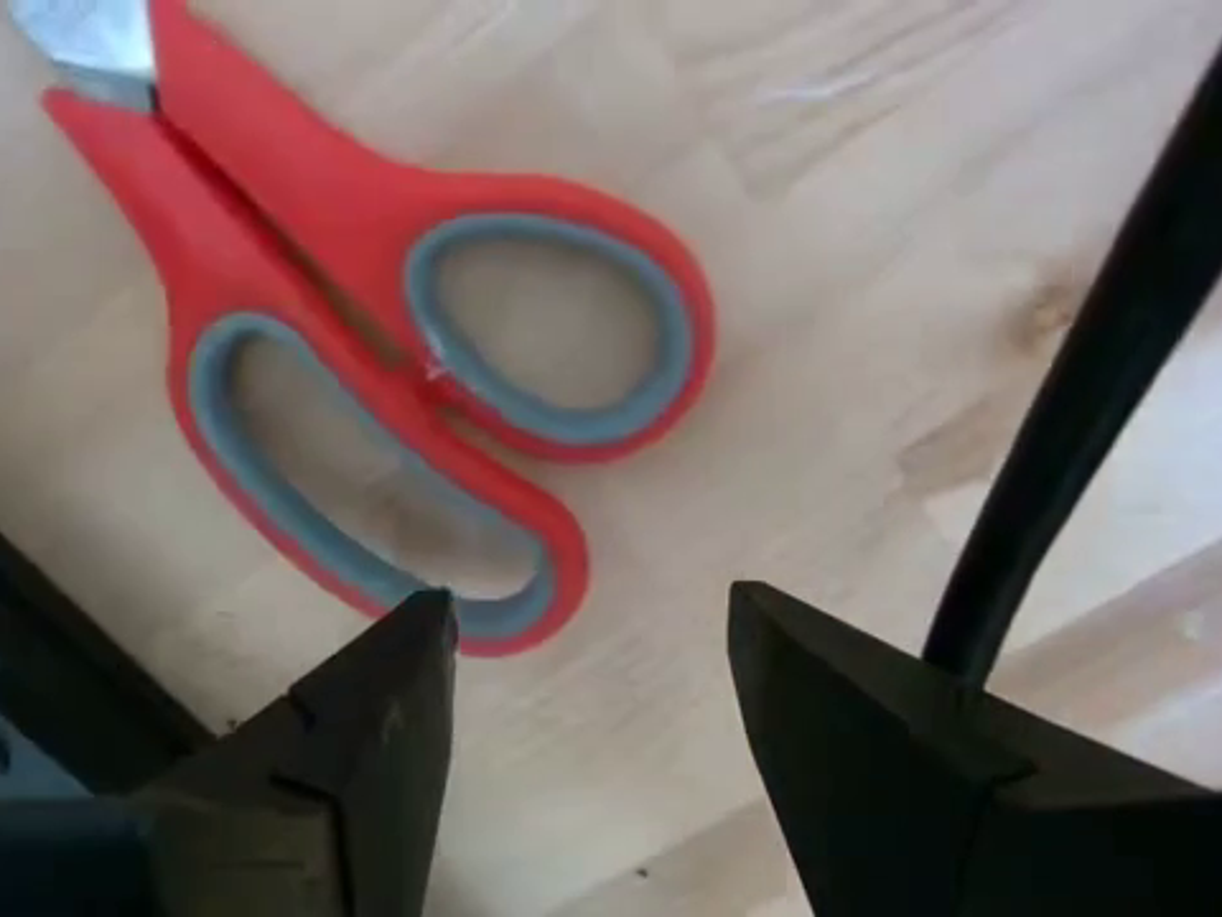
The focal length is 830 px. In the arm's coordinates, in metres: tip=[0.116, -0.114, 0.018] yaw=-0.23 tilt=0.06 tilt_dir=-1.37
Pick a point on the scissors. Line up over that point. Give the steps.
Scissors: pixel (365, 301)
Where the gripper would land: (565, 517)
Gap right in the image ≈ -0.032 m
Gap up in the image ≈ 0.034 m
Image right, in the arm's axes = (cos(yaw), sin(yaw)) = (cos(-0.23), sin(-0.23)) = (0.974, -0.228)
Image up, in the arm's axes = (-sin(yaw), cos(yaw)) = (0.228, 0.974)
Move = gap right × image right + gap up × image up = -0.032 × (0.974, -0.228) + 0.034 × (0.228, 0.974) = (-0.023, 0.040) m
Target = tip + move = (0.116, -0.114) + (-0.023, 0.040) = (0.093, -0.074) m
Distance to move = √((-0.023)² + 0.040²) = 0.046 m
Lined up already (within 0.02 m)? 0.046 ≥ 0.02, so no
